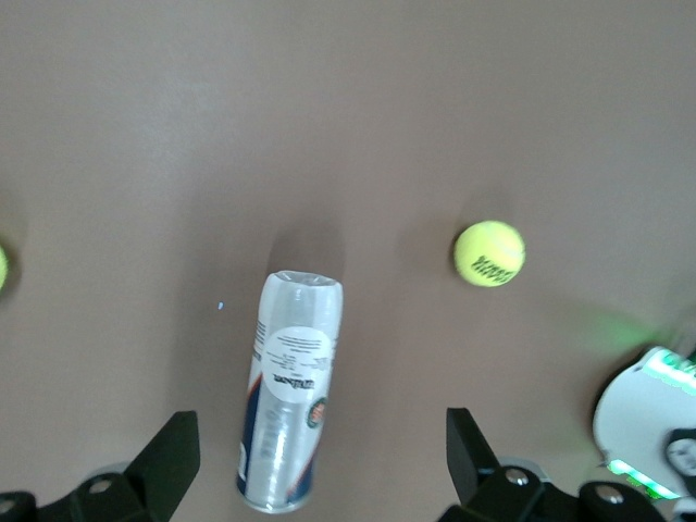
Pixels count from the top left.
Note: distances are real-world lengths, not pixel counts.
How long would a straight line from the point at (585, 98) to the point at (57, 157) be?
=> They're about 53.2 centimetres apart.
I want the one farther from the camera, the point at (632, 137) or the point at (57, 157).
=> My answer is the point at (632, 137).
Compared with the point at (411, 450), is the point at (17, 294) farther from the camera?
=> no
